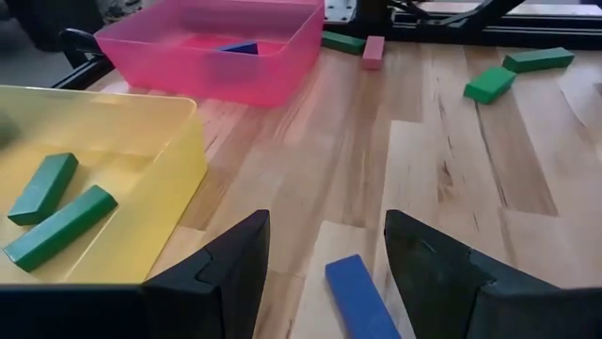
(1) I'd like to know the vertical offset, gripper frame, from my fingers' line to the blue block at pixel (367, 318). Give it in millimetres.
Solution: down 83
(2) How far should the hand move laterally to line up with the pink block at pixel (374, 43)? Give it in millimetres.
Solution: right 89
(3) Must the jaws be moved left so they line up with the green block at pixel (53, 234)? Reply YES or NO.
Solution: YES
(4) find the forward offset of the yellow tray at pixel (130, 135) from the fingertips along the gripper's axis
Give it in millimetres. Just the number.
Solution: 193
(5) how far do the fingers have to go forward to get to the green block at pixel (53, 234)
Give it in millimetres. Just the number.
Solution: 100
(6) Still short of the pink block at pixel (374, 43) after the jaws advance 700 millimeters straight ahead? Reply YES or NO.
Solution: NO
(7) In the camera's picture, would you move the gripper up or down to point at the green block at pixel (53, 234)?
Solution: down
